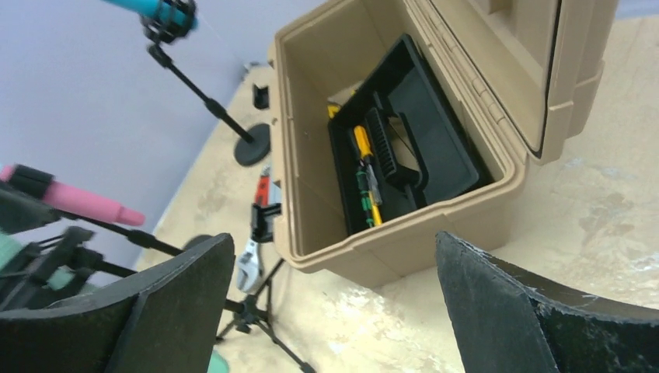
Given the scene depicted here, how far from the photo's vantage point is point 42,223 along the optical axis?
0.296 m

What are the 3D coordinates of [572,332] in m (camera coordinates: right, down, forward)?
(0.044, 0.026, 0.063)

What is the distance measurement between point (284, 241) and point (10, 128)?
640mm

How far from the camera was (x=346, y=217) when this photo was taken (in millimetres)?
489

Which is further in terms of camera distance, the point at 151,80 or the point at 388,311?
the point at 151,80

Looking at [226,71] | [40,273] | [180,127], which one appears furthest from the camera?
[226,71]

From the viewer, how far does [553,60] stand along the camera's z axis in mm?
174

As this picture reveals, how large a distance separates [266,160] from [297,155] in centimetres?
28.8

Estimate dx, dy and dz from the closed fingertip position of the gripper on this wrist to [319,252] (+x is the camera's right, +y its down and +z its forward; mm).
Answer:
(-14, 34, 180)

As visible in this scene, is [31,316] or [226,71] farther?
[226,71]

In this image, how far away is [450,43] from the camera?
1.205ft

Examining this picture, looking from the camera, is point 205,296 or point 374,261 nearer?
point 205,296

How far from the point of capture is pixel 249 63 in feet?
3.275

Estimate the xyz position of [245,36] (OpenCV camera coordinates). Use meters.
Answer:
(-0.241, -0.409, 0.890)

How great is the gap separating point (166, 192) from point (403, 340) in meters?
0.709

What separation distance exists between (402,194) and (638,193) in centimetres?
26.6

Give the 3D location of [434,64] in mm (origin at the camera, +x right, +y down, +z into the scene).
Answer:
(121, -155, 412)

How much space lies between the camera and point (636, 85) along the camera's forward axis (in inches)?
16.80

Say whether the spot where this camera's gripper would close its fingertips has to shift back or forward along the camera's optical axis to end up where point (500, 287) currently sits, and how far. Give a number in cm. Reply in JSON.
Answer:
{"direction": "back", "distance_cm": 5.9}

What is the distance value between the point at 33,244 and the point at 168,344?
0.721ft

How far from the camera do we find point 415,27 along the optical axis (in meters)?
0.438

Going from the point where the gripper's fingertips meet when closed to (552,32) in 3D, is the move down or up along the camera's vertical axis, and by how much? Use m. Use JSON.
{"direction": "up", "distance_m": 0.104}

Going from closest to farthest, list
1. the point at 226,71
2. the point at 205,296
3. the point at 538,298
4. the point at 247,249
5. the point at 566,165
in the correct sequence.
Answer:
the point at 538,298 → the point at 205,296 → the point at 566,165 → the point at 247,249 → the point at 226,71

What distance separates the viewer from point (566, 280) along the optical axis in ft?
1.198

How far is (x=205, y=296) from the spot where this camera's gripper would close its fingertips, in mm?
57

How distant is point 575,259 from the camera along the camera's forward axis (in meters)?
0.371

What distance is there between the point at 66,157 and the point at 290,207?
60.5 cm
